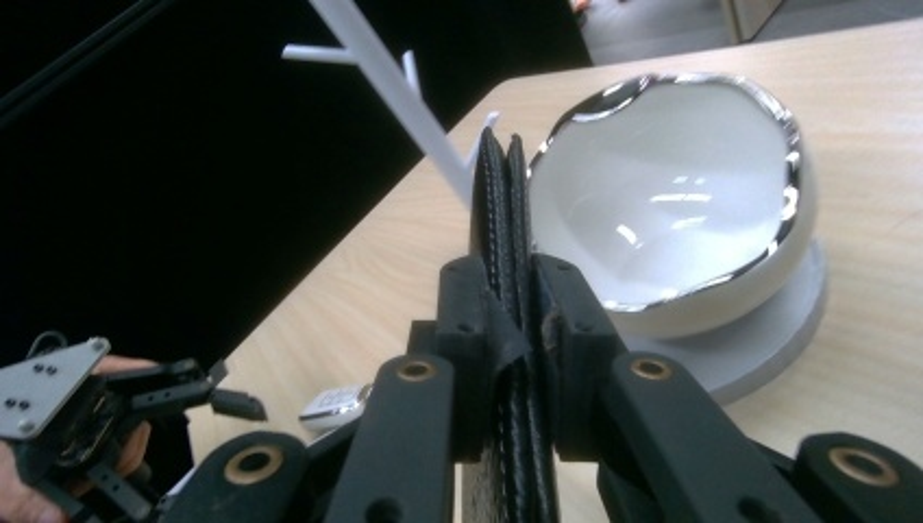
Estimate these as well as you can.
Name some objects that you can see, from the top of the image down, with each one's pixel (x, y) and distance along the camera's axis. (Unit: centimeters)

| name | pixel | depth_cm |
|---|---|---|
| white round stand | [732, 360] | 22.2 |
| silver metal object | [33, 391] | 26.6 |
| silver metal object | [334, 408] | 34.8 |

